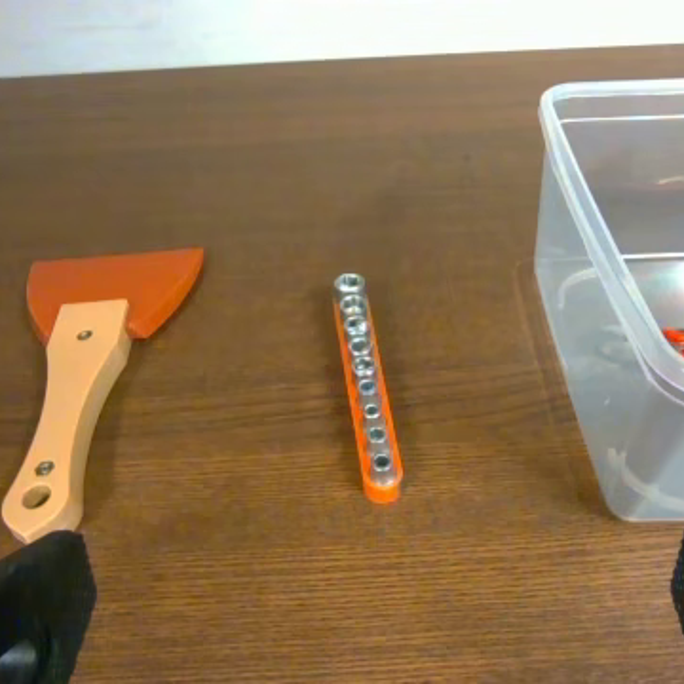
The direction the wooden-handled orange scraper near (x=84, y=388) must move sideways to be horizontally centred in the image is right.
For the orange bit holder near (x=363, y=386) to get to the wooden-handled orange scraper near (x=84, y=388), it must be dragged across the image to the left.
